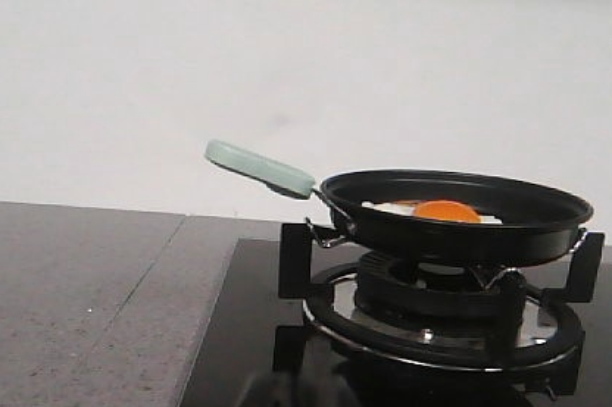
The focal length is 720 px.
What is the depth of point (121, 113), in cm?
70.9
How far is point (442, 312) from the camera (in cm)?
42.5
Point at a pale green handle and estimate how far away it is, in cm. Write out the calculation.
Pixel: (261, 168)
Opposite edges: (205, 150), (313, 191)
Size in the image = √((313 - 205)² + (191 - 150)²) = 116 px
Real size ≈ 6.6 cm
Distance from the camera = focal length × real size / size in the image = 720 × 6.6 / 116 = 41.0 cm
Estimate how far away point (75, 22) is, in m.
0.681
